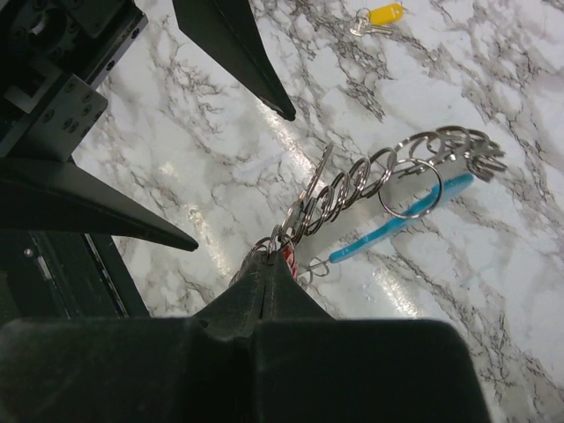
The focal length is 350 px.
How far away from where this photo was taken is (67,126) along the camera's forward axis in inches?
6.06

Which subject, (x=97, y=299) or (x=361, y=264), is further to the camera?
(x=97, y=299)

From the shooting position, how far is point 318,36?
0.454 meters

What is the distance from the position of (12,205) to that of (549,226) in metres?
0.473

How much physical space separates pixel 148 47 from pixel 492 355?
590 mm

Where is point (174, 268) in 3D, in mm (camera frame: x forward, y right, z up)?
(443, -140, -70)

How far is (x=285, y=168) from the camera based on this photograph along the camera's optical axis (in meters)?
0.438

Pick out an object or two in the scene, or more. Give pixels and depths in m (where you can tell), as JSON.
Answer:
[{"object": "keyring", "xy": [379, 172]}, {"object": "blue strip", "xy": [379, 234]}, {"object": "yellow-headed key", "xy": [379, 16], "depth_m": 0.444}]

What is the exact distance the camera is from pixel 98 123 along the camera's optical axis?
0.487 metres

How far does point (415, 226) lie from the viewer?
40.5cm

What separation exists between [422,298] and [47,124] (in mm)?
384

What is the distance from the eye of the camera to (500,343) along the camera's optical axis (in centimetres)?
37.6

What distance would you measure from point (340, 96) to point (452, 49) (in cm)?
14.8

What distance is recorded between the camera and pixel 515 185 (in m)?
0.394

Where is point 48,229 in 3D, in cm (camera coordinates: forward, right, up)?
(12.8, -8.8, -0.6)

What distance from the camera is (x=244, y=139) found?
45.1cm

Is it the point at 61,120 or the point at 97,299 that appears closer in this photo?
the point at 61,120

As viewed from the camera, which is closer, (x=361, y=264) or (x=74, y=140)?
(x=74, y=140)
